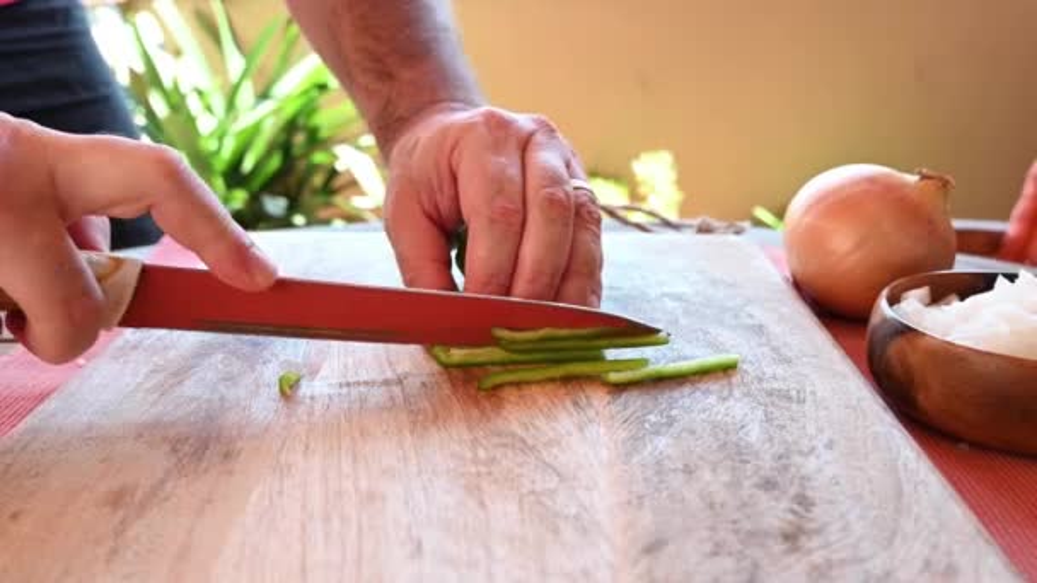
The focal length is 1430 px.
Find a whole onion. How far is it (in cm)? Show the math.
Position in the image: (867, 234)
Endpoints: (788, 266), (952, 188)
Apparent span = √((952 - 788)² + (266 - 188)²) = 182 px
Physical span ≈ 8.5 cm
Distance = focal length × physical span / apparent span = 1430 × 8.5 / 182 = 66.8 cm
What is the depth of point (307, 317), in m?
0.564
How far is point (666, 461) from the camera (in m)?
0.514
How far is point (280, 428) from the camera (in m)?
0.540
